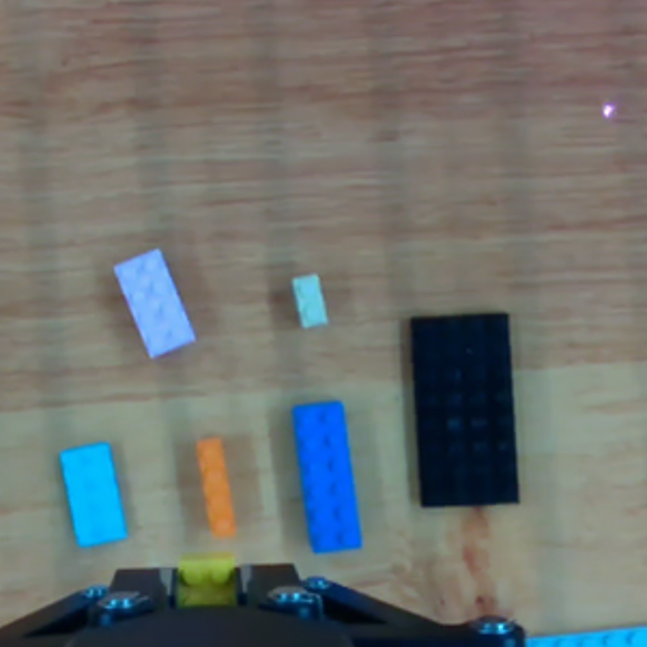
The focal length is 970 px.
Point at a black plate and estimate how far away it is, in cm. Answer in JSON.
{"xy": [461, 407], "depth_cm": 32.2}
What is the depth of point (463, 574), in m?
0.33
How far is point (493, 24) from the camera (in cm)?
32.5
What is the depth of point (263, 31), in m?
0.33
